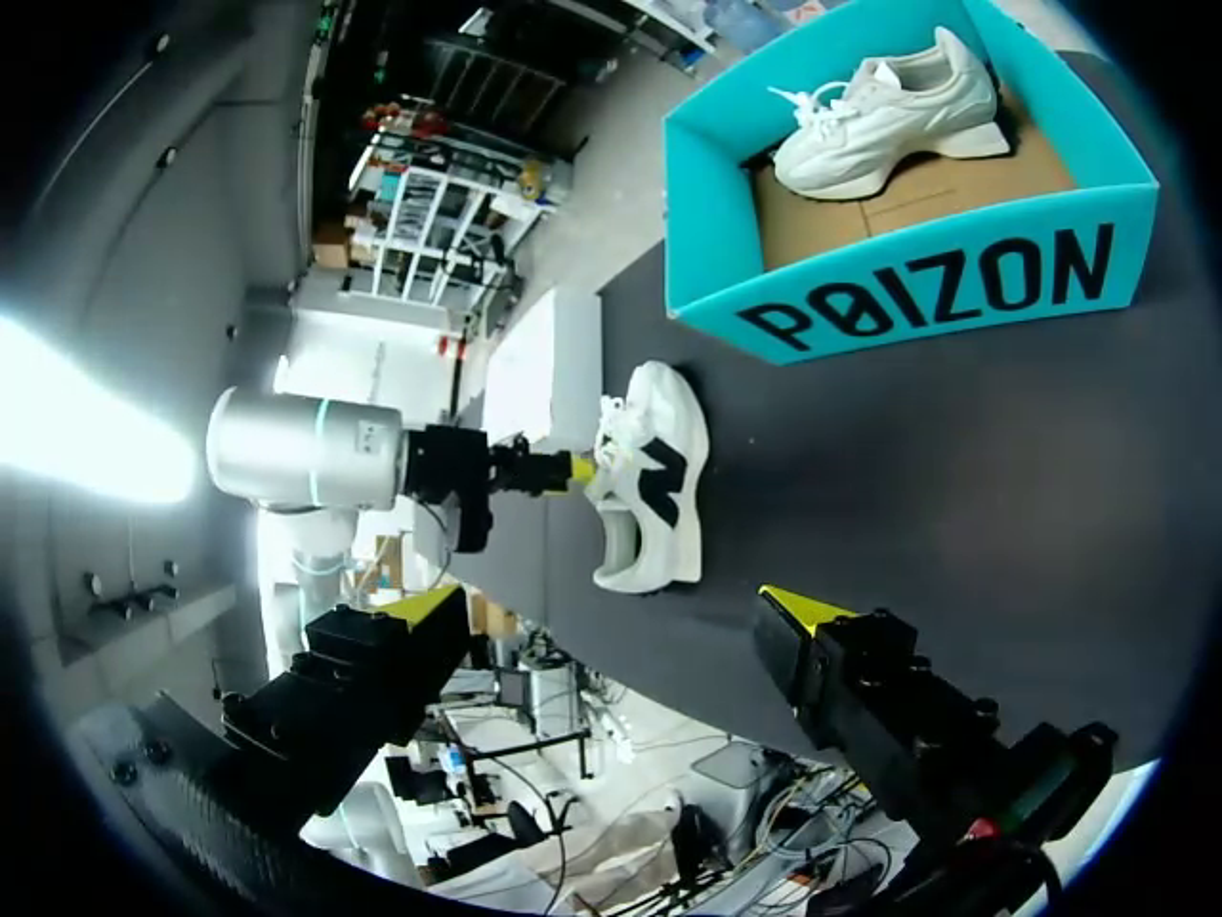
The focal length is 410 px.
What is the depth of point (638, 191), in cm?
207.5
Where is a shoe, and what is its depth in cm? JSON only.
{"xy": [652, 449], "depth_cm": 46.8}
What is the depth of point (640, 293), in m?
0.626
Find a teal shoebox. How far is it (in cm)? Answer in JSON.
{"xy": [919, 268], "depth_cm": 17.9}
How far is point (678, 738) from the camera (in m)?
1.401
